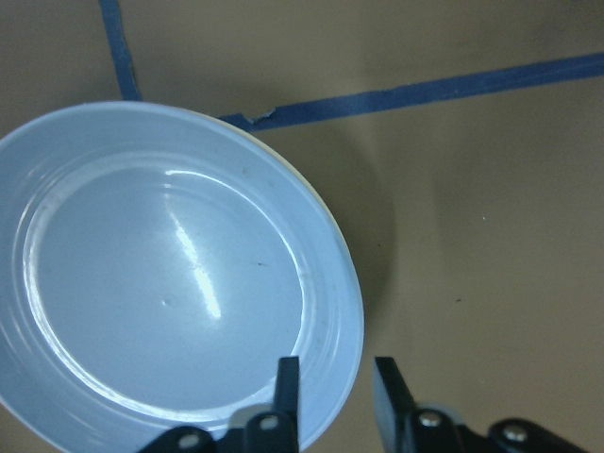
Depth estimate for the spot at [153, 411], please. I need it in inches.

Maybe 10.0 inches.

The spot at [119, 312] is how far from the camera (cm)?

24.2 centimetres, roughly.

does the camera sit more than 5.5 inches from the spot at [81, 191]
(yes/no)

yes

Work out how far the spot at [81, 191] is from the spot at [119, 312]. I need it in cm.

Approximately 7.0 centimetres.

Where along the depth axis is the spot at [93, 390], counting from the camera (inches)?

Depth: 9.9 inches.

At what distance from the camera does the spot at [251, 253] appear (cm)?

It's about 22.4 centimetres away.

